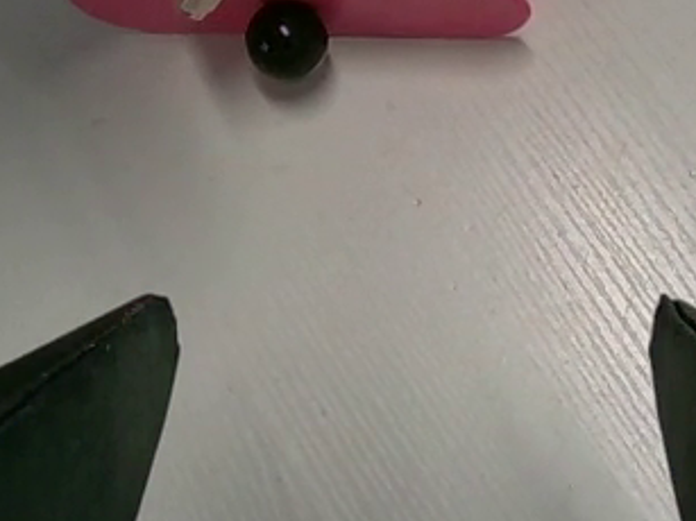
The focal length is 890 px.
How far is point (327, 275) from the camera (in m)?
0.329
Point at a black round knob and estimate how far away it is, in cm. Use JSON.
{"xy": [284, 32], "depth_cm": 32.1}
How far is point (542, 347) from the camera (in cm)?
31.0
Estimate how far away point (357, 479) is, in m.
0.307
